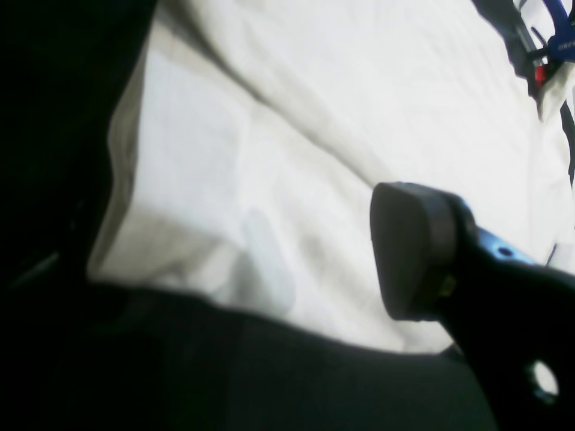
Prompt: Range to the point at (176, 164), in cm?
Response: 12.1 centimeters

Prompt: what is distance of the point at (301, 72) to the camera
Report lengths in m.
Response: 0.169 meters

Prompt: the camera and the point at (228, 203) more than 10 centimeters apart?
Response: yes

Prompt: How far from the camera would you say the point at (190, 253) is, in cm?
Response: 11.9 centimeters

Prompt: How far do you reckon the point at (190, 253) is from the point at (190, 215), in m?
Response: 0.014 meters

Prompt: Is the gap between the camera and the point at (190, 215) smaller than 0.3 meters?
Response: yes

